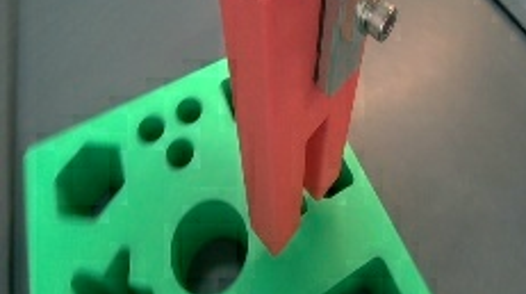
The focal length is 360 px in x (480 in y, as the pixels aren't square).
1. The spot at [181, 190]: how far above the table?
approx. 4.9 centimetres
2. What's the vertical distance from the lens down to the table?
approx. 28.4 centimetres
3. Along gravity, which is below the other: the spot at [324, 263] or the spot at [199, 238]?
the spot at [199, 238]
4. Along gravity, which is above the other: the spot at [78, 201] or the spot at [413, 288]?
the spot at [413, 288]
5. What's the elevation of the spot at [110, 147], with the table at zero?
approx. 4.6 centimetres
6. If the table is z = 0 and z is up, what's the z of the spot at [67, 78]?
approx. 0.0 centimetres
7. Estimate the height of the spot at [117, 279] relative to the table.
approx. 3.4 centimetres
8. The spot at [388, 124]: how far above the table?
approx. 0.0 centimetres
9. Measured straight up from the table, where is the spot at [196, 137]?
approx. 4.8 centimetres
